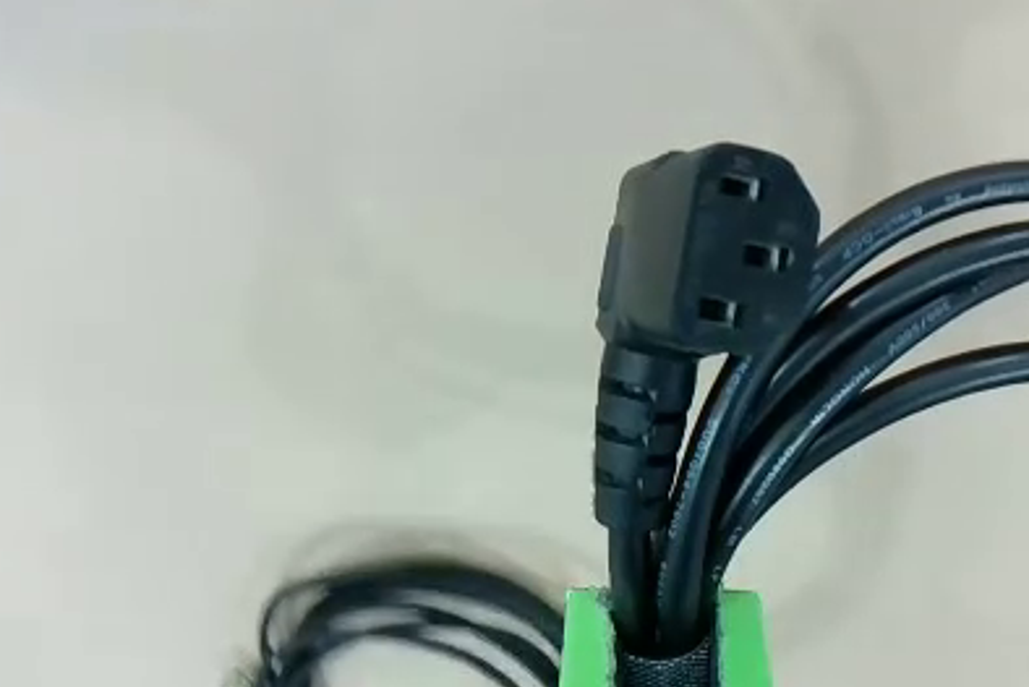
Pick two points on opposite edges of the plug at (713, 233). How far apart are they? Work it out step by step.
True size ≈ 2.6 cm
Opposite edges: (691, 357), (729, 144)
Size in the image = √((729 - 691)² + (357 - 144)²) = 216 px
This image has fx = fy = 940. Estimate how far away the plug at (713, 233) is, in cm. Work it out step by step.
Distance from the camera = focal length × true size / size in the image = 940 × 2.6 / 216 = 11.3 cm
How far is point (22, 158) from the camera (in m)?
0.260
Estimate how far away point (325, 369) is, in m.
0.282
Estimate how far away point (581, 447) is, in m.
0.286
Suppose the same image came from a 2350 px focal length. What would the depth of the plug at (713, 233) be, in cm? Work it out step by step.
Distance from the camera = focal length × true size / size in the image = 2350 × 2.6 / 216 = 28.3 cm
